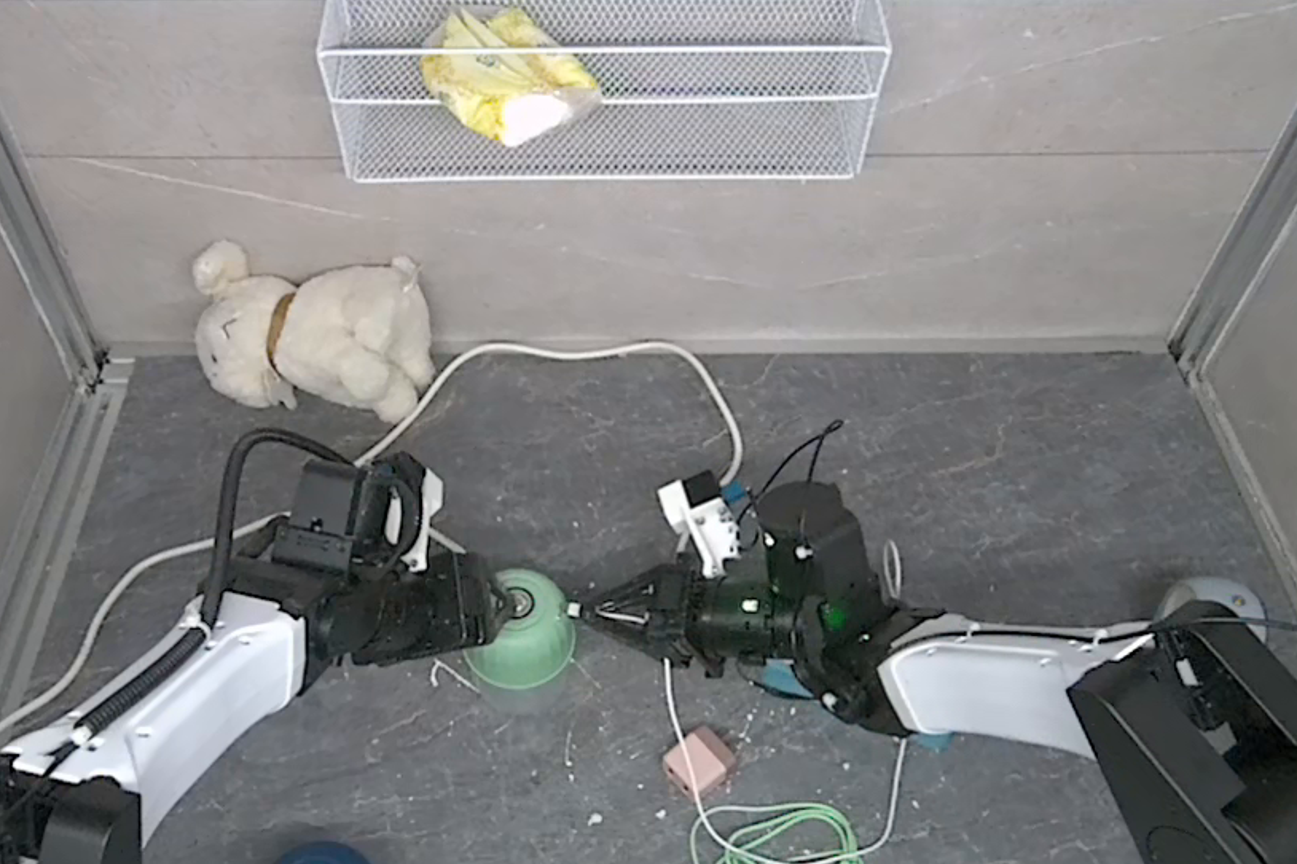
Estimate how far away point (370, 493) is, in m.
0.740
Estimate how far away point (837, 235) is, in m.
1.174
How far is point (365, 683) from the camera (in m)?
0.988
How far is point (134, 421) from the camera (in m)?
1.191
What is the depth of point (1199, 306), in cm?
122.7
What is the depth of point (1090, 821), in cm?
91.1
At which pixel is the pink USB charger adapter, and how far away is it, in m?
(701, 761), 0.915 m
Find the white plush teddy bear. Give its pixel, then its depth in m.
(346, 333), 1.110 m
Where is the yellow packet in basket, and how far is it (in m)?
(497, 69), 0.870 m
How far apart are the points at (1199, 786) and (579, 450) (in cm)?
71.3
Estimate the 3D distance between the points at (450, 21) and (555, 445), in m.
0.425
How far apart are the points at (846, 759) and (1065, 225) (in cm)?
58.9
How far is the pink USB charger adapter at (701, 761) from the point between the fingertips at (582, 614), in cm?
15.4
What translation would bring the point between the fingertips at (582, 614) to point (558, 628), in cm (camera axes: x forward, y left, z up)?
0.4, 1.8, -1.2
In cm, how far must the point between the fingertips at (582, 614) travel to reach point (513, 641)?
5.7
